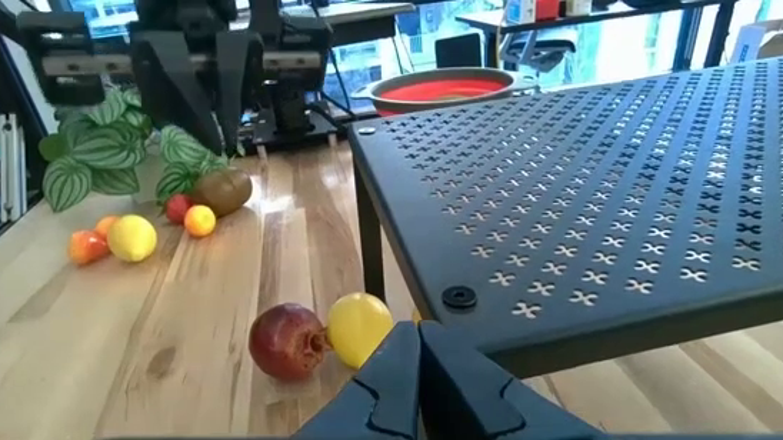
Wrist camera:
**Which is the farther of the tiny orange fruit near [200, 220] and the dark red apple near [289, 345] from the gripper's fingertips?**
tiny orange fruit

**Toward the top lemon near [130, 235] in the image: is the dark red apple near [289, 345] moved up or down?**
up

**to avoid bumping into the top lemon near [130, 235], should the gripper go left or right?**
right

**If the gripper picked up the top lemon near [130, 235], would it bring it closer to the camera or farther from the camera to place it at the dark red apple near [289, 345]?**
closer

